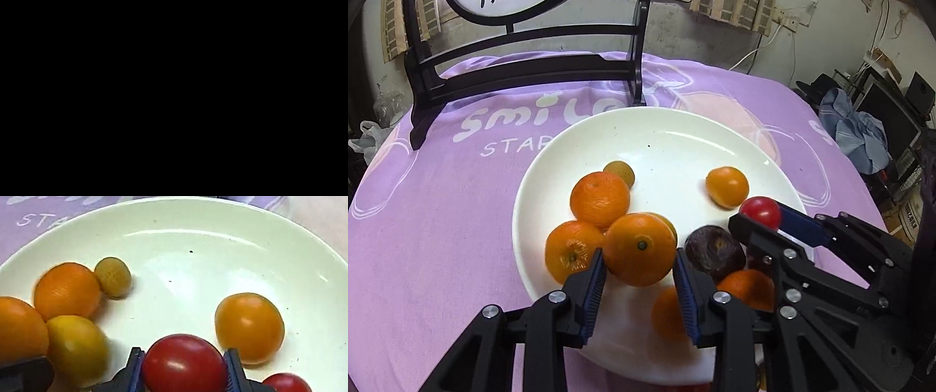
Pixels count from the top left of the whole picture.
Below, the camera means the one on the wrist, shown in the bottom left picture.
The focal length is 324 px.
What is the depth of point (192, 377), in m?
0.103
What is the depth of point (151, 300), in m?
0.217
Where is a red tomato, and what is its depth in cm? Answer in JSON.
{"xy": [185, 369], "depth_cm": 10.4}
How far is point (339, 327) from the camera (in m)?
0.173
